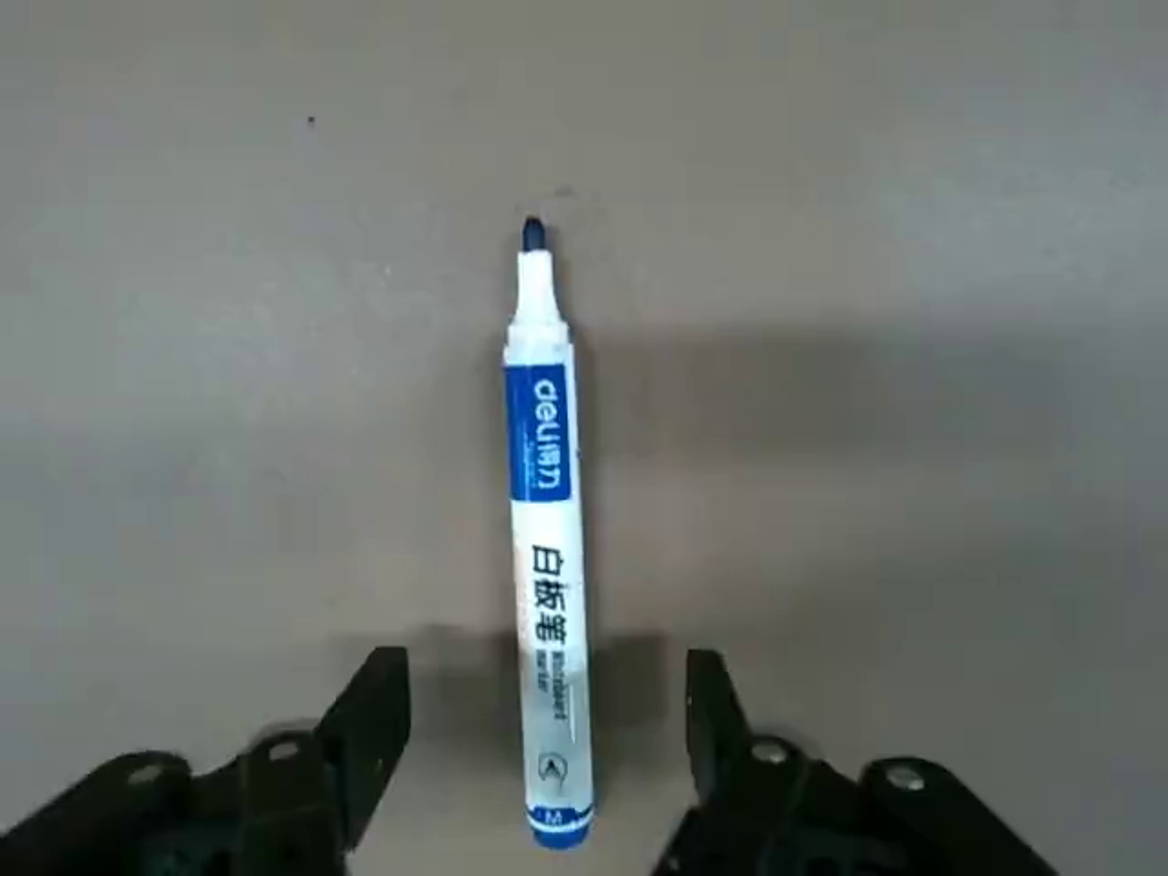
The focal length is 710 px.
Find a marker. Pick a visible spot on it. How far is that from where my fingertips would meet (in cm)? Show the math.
Where the fingertips would meet: pixel (549, 678), depth ≈ 15.6 cm
Marker: pixel (537, 354), depth ≈ 14.2 cm
Ahead = object depth - fingertip depth = 14.2 - 15.6 = -1.4 cm
Right of the fingertips ≈ -0.2 cm
Down from the fingertips ≈ -6.9 cm
Straight-line distance = √(ahead² + right² + down²) = √((-1.4)² + (-0.2)² + (-6.9)²) = 7.0 cm
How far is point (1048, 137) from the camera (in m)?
0.149
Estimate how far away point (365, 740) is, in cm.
11.9
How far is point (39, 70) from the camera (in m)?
0.151
